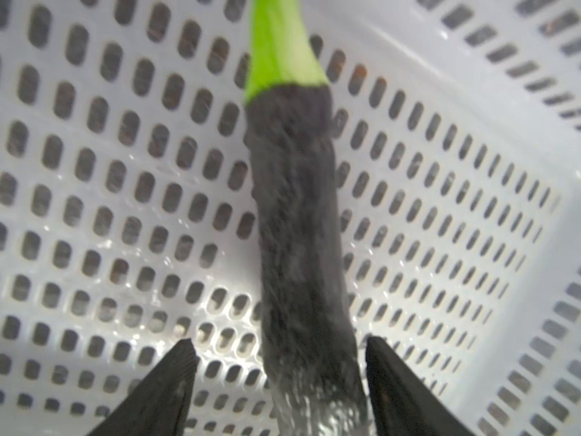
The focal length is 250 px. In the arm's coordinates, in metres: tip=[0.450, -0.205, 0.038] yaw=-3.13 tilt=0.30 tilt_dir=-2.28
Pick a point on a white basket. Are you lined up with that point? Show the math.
White basket: pixel (88, 184)
Where the gripper would land: (265, 326)
Offset right in the picture ~ -0.060 m
Offset up in the picture ~ 0.062 m
Picture right, in the arm's axes = (cos(yaw), sin(yaw)) = (cos(-3.13), sin(-3.13)) = (-1.000, -0.012)
Picture up, in the arm's axes = (-sin(yaw), cos(yaw)) = (0.012, -1.000)
Move = offset right * picture right + offset up * picture up = -0.060 * (-1.000, -0.012) + 0.062 * (0.012, -1.000) = (0.061, -0.061) m
Goal = tip + move = (0.450, -0.205) + (0.061, -0.061) = (0.511, -0.266) m
Length of the move = sqrt(0.061**2 + (-0.061)**2) = 0.086 m
Lined up (within 0.02 m)? 0.086 >= 0.02, so no
